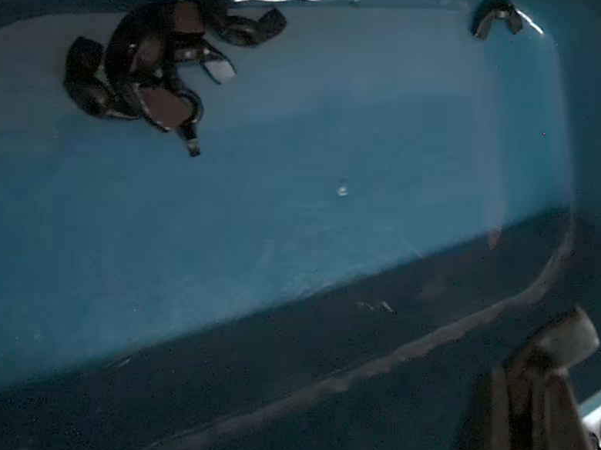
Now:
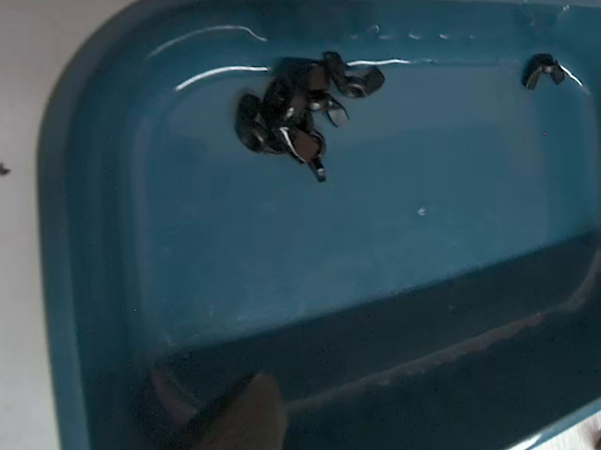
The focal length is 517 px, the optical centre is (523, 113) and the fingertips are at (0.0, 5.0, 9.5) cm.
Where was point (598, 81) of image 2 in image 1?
[563, 28]
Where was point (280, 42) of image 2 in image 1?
out of view
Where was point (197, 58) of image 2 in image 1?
out of view
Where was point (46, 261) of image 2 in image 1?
out of view
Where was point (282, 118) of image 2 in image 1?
[129, 70]
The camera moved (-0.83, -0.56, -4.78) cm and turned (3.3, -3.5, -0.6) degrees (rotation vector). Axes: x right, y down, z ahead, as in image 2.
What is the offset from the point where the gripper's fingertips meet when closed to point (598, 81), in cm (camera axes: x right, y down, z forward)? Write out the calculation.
Same point in image 1: (563, 28)
Lens distortion: small, but non-square pixels can throw off triangulation
Estimated depth ≈ 29.7 cm
Right of the camera = (x − centre x) × depth ÷ focal length = (598 − 523) × 29.7 ÷ 517 = 4.3 cm
Down from the camera = (y − centre y) × depth ÷ focal length = (81 − 113) × 29.7 ÷ 517 = -1.8 cm
From the fingertips = (right, down, depth) − fingertips = (4.3, -1.8, 29.7) − (0.0, 5.0, 9.5) = (4.3, -6.8, 20.2) cm
Would the fingertips close on that exact spot? no
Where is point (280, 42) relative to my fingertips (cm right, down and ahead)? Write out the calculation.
Same point in image 1: out of view, so can't triangulate
Estimated depth ≈ 19.9 cm
Right of the camera ≈ -9.4 cm
Down from the camera ≈ -2.5 cm
From the fingertips = (right, down, depth) − fingertips = (-9.4, -2.5, 19.9) − (0.0, 5.0, 9.5) = (-9.4, -7.5, 10.4) cm
Would the fingertips close on that exact spot? no
